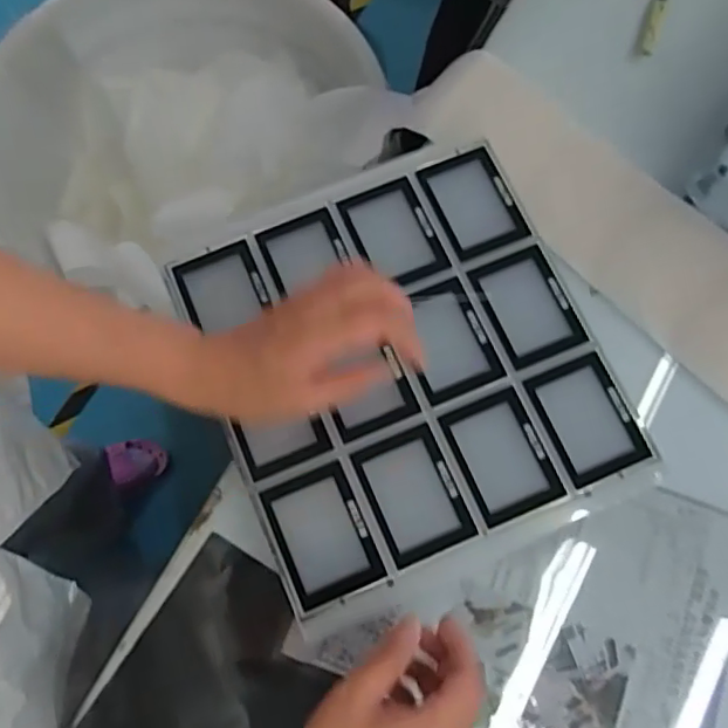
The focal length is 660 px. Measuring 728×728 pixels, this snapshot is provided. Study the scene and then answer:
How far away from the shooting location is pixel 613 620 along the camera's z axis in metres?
0.484

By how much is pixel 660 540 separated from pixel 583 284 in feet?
0.686

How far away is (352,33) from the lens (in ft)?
3.104

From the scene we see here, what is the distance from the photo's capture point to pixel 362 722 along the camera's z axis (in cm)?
34.6

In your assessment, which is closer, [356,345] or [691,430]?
[356,345]

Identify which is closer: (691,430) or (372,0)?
(691,430)

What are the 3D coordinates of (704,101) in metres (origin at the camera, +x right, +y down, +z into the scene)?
(0.392, -0.303, 0.781)

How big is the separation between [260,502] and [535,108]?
0.406 m

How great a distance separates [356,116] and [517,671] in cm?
64.7

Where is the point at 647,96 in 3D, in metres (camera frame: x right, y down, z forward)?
(0.337, -0.317, 0.802)

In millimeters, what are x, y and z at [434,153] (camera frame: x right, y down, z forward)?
(56, -167, 534)

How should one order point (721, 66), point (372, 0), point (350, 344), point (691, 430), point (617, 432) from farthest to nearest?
point (372, 0), point (721, 66), point (691, 430), point (617, 432), point (350, 344)

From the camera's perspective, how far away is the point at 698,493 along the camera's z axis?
0.510 m

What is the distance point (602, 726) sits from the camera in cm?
46.2

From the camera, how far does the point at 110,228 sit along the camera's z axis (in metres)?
1.043

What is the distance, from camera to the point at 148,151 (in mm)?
1016

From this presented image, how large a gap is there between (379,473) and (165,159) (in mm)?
755

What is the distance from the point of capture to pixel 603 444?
0.469m

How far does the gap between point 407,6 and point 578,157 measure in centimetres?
111.0

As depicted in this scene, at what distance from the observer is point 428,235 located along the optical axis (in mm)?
512

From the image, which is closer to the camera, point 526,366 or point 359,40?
point 526,366

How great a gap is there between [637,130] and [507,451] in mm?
554

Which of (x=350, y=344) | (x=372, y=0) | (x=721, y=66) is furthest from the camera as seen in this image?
(x=372, y=0)
